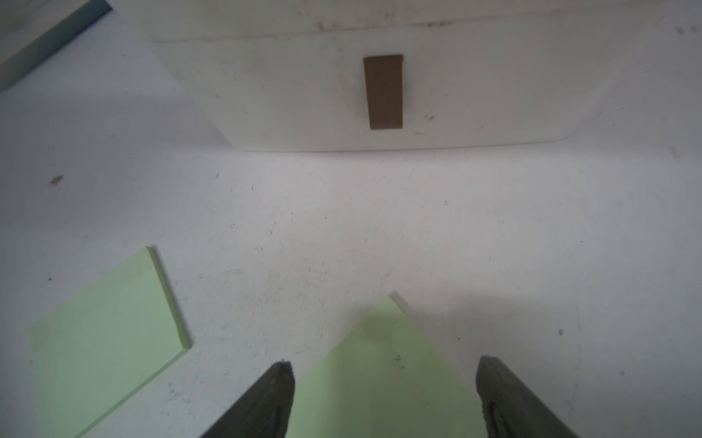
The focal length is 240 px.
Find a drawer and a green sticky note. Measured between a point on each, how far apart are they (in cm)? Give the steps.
Drawer: pixel (505, 79), depth: about 12.3 cm
Green sticky note: pixel (110, 338), depth: about 14.5 cm
Offset across the image: about 25.7 cm
Depth offset = 14.5 - 12.3 = 2.2 cm
Total distance = sqrt(offset across the image^2 + depth offset^2) = sqrt(25.7^2 + 2.2^2) = 25.8 cm
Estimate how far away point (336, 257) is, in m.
0.152
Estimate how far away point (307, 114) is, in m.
0.150
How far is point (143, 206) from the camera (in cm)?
17.9
